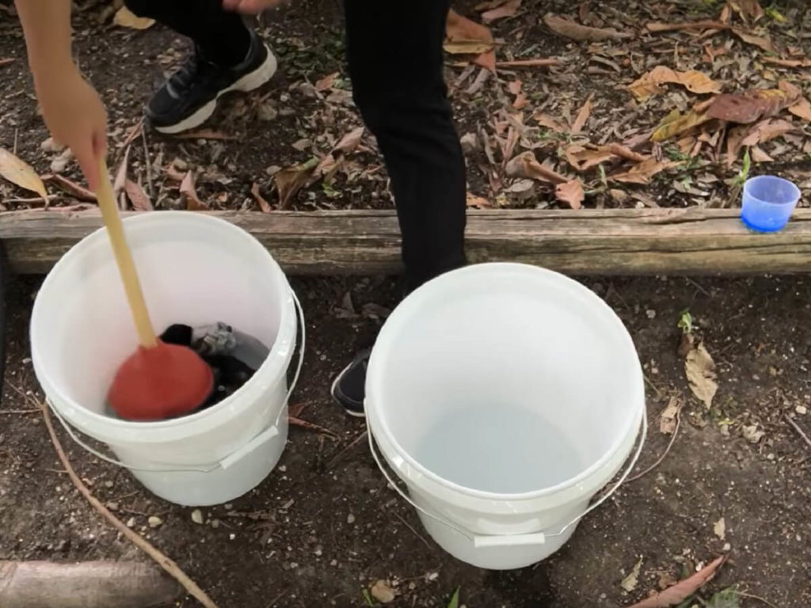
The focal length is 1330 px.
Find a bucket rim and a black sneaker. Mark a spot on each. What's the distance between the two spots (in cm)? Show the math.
Bucket rim: pixel (474, 493), depth ≈ 134.6 cm
Black sneaker: pixel (206, 88), depth ≈ 198.3 cm
Offset in the image plane ≈ 63.1 cm
Depth offset = 198.3 - 134.6 = 63.7 cm
Straight-line distance = √(offset in the image plane² + depth offset²) = √(63.1² + 63.7²) = 89.7 cm
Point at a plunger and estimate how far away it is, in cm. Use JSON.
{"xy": [154, 358], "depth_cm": 155.2}
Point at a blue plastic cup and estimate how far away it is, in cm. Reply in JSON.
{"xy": [768, 203], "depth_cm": 172.9}
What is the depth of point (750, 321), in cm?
180.6
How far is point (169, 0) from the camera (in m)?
1.780
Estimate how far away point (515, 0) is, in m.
2.232
